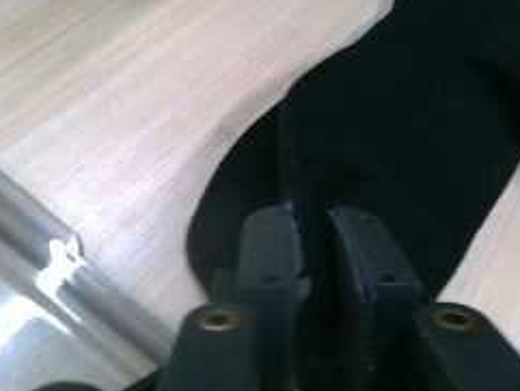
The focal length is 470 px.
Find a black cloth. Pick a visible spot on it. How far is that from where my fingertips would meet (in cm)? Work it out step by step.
Where the fingertips would meet: at (305, 247), depth ≈ 11.4 cm
Black cloth: at (398, 135), depth ≈ 17.0 cm
Ahead = object depth - fingertip depth = 17.0 - 11.4 = 5.6 cm
Right of the fingertips ≈ 3.8 cm
Down from the fingertips ≈ -3.7 cm
Straight-line distance = sqrt(ahead^2 + right^2 + down^2) = sqrt(5.6^2 + 3.8^2 + (-3.7)^2) = 7.7 cm
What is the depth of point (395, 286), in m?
0.072
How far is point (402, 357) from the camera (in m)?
0.075
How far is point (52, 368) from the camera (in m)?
0.107
